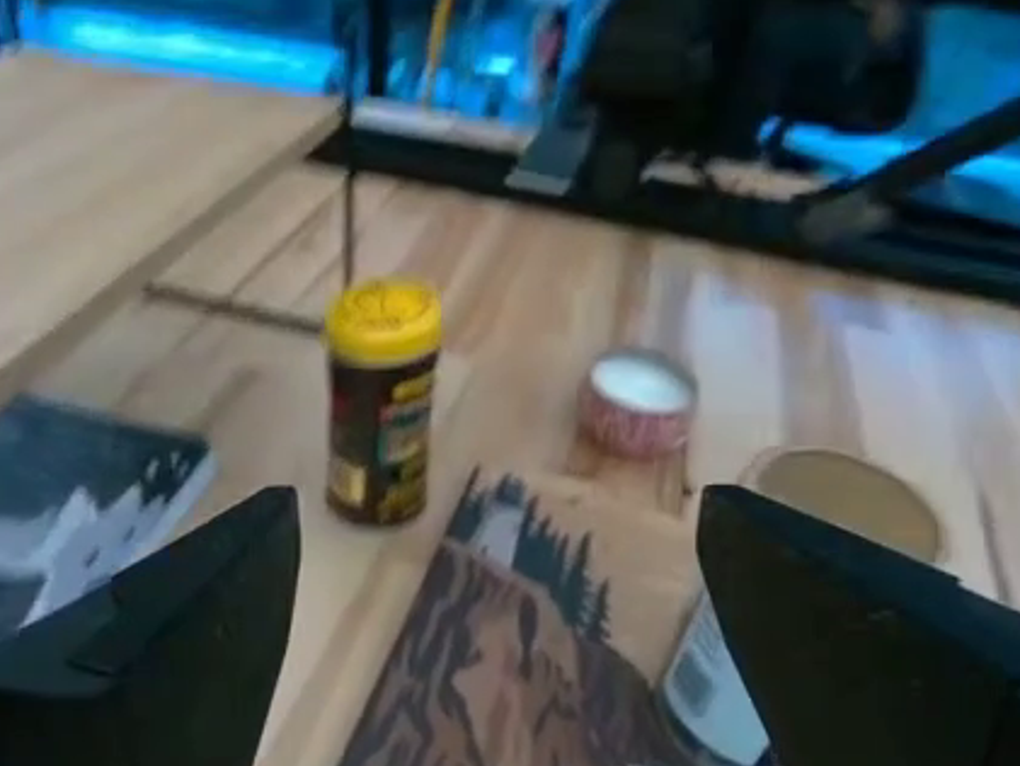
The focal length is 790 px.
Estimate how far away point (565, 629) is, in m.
0.318
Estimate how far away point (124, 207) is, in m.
0.287
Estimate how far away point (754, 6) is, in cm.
86.0
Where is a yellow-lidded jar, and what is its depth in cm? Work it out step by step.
Pixel: (384, 316)
Endpoints: (330, 401), (430, 401)
Size in pixels = 430 − 330 = 100 px
Real size ≈ 4.1 cm
Depth = focal length × real size ÷ size in pixels = 790 × 4.1 ÷ 100 = 32.4 cm
